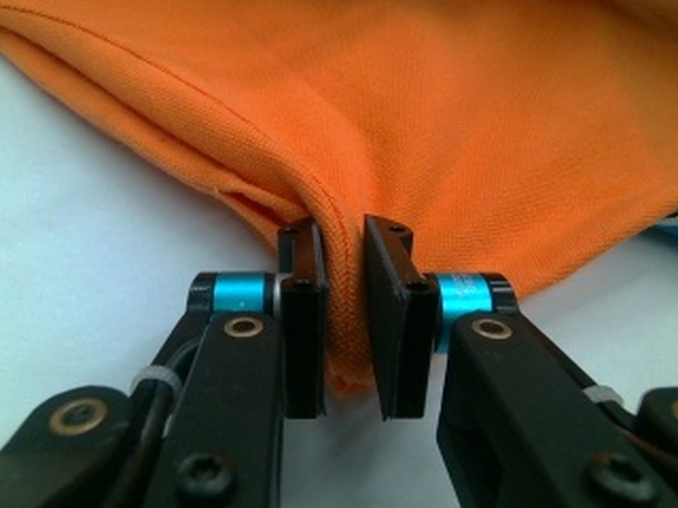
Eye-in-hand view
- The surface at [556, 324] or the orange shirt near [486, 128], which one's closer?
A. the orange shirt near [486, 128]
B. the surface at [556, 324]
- B
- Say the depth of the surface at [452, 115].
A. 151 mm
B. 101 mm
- A
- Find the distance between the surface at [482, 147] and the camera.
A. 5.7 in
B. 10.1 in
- A
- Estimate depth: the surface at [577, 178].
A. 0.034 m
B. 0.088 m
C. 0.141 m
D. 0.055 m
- C
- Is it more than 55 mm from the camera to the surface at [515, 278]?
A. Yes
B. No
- A
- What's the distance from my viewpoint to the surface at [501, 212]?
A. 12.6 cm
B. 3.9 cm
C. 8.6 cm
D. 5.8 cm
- A
